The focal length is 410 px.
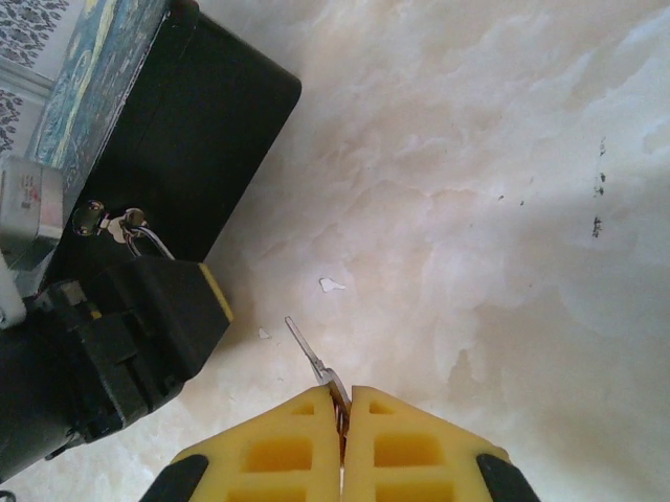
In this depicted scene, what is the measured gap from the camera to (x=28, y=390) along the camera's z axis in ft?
0.48

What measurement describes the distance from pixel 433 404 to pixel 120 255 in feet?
0.63

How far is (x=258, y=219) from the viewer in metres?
0.25

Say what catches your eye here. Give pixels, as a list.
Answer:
- key [312, 359]

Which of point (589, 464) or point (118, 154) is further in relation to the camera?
point (118, 154)

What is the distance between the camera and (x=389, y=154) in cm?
19.1

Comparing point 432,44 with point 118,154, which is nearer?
point 432,44

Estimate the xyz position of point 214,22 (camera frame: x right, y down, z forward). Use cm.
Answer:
(-5.9, -11.5, 20.0)

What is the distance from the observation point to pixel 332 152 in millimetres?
217

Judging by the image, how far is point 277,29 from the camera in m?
0.28

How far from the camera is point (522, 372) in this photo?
13.5 centimetres

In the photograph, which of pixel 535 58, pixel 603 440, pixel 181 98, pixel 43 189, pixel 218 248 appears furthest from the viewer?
pixel 218 248

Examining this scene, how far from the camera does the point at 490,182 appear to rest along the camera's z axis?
15.6 centimetres

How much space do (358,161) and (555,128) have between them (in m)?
0.09

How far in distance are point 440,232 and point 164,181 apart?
6.18 inches

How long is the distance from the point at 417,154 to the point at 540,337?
9.1cm

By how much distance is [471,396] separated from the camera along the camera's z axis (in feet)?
0.47

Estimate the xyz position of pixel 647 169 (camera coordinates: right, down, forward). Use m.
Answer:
(0.094, -0.026, 0.123)
